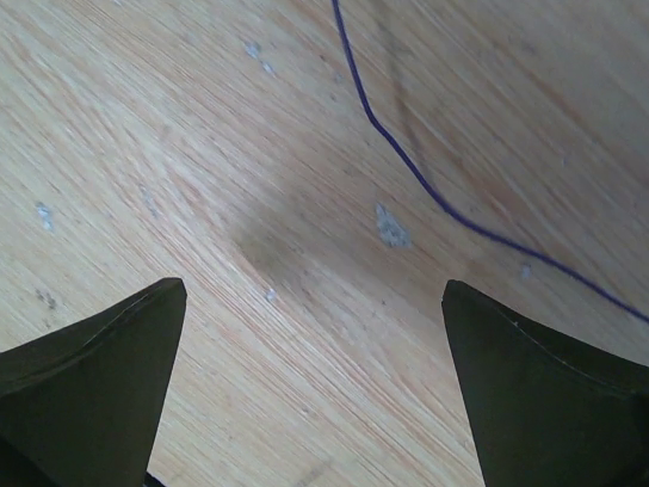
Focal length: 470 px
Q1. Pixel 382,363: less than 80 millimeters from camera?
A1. nope

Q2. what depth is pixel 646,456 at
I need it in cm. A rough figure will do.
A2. 6 centimeters

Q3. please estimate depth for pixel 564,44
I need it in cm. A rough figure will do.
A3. 13 centimeters

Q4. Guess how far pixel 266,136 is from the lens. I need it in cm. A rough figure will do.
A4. 16 centimeters

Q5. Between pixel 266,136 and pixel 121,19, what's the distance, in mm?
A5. 65 millimeters

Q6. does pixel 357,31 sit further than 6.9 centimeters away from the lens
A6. yep

